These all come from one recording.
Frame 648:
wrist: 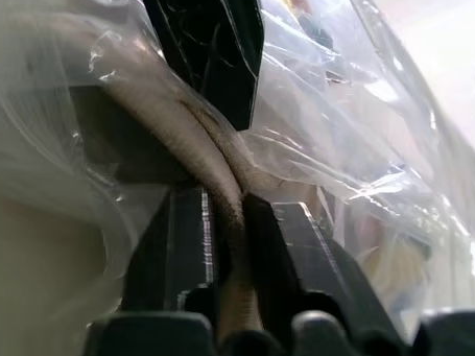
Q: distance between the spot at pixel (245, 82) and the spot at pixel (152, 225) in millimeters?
43 millimeters
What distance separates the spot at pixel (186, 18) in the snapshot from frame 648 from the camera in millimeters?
95 millimeters
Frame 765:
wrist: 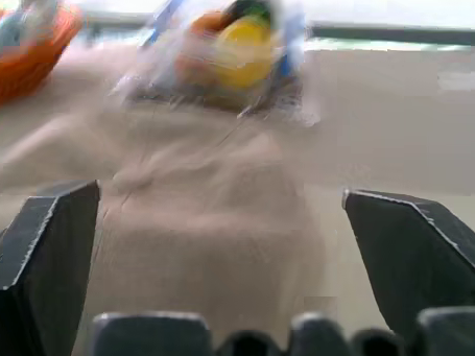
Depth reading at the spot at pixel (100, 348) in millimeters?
49 millimeters
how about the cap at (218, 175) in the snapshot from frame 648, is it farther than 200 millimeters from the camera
no
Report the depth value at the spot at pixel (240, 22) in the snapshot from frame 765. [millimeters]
401 millimeters
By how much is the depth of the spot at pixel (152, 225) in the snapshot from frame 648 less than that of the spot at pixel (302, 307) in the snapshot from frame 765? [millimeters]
86 millimeters
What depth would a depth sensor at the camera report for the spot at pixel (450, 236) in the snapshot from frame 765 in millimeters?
72 millimeters
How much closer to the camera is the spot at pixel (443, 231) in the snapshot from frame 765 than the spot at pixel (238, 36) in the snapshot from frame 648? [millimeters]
22 millimeters
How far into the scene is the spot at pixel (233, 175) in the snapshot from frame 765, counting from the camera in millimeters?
228 millimeters
